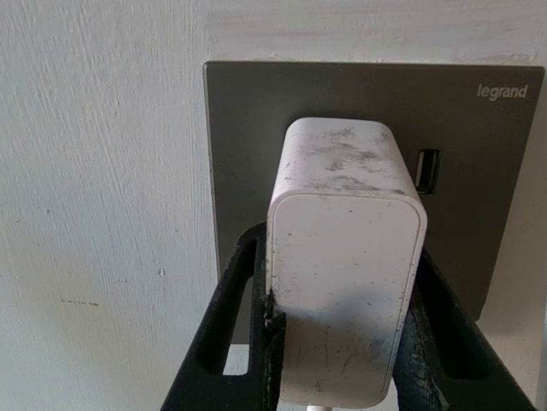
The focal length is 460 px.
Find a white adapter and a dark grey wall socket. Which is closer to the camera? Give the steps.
White adapter: pixel (348, 220), depth ~ 8.8 cm
Dark grey wall socket: pixel (454, 109), depth ~ 12.5 cm
Compare the depths: 8.8 < 12.5
Closer: white adapter
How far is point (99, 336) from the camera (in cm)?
16.6
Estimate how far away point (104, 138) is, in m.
0.13
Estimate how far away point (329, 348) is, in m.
0.10
